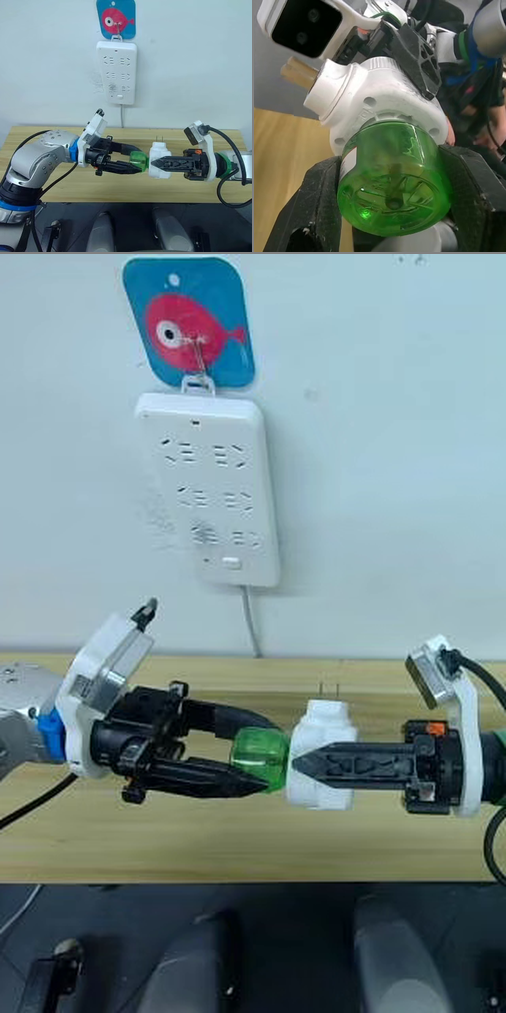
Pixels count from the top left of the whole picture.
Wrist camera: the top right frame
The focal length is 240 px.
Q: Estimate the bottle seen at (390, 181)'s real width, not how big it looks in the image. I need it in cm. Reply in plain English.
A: To grasp the bottle seen at (390, 181), the gripper must open about 4.0 cm.
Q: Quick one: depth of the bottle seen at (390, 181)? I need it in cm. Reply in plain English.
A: From the viewpoint of this photo, the bottle seen at (390, 181) is 8.3 cm away.
